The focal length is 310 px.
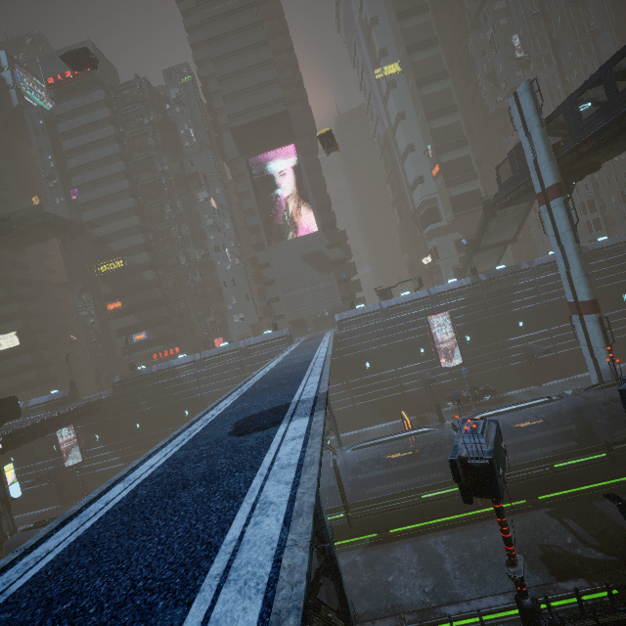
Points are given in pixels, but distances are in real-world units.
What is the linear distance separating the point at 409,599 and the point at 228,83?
61.0m

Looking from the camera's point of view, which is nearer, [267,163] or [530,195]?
[530,195]

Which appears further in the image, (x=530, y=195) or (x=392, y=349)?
(x=392, y=349)

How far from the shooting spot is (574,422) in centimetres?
2125

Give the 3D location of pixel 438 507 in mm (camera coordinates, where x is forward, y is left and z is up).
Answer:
(20016, -8038, -12416)

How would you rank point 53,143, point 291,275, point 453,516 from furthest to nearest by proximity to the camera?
point 53,143, point 291,275, point 453,516

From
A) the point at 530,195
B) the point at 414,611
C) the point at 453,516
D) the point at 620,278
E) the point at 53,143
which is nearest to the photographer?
the point at 414,611

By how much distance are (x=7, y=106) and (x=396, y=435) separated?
85.6 m

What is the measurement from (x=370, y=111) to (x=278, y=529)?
88908mm

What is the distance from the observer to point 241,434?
772cm

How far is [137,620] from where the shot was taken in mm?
2932

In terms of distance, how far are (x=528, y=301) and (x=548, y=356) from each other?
6667 millimetres

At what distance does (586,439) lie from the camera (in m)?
20.6

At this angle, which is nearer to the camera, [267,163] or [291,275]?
[291,275]

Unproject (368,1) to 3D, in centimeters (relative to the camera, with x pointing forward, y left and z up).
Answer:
(5675, -1002, 5648)

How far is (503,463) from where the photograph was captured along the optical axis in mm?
10031

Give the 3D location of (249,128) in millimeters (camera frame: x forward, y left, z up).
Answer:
(47312, 9536, 27870)

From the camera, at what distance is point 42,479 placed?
3806 cm

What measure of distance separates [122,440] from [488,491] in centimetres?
4408

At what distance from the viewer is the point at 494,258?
144 feet

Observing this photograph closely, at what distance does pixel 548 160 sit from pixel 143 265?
171 ft

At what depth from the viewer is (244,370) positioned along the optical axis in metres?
38.7

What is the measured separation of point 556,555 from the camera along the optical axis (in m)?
16.5
